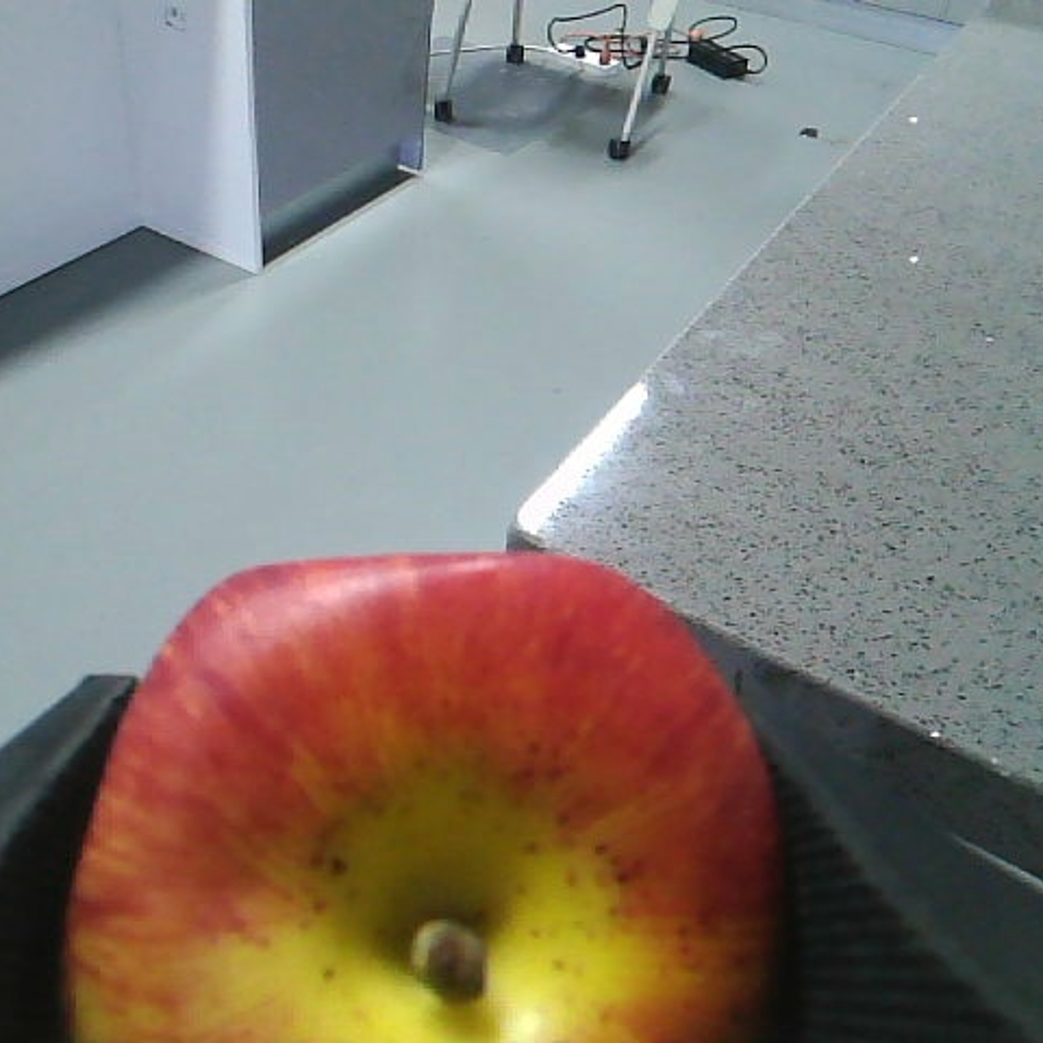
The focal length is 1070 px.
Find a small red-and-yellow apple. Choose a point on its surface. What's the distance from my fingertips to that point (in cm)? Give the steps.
Where the fingertips would meet: at (432, 752), depth ≈ 12.0 cm
Small red-and-yellow apple: at (431, 718), depth ≈ 6.1 cm
Ahead = object depth - fingertip depth = 6.1 - 12.0 = -5.9 cm
Right of the fingertips ≈ 0.0 cm
Down from the fingertips ≈ -1.7 cm
Total distance = sqrt(ahead^2 + right^2 + down^2) = sqrt((-5.9)^2 + 0.0^2 + (-1.7)^2) = 6.1 cm
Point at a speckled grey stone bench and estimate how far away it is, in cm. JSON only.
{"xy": [909, 390], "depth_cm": 51.4}
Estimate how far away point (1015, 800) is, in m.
0.303
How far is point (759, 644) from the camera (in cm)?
33.6
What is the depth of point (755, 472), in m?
0.406
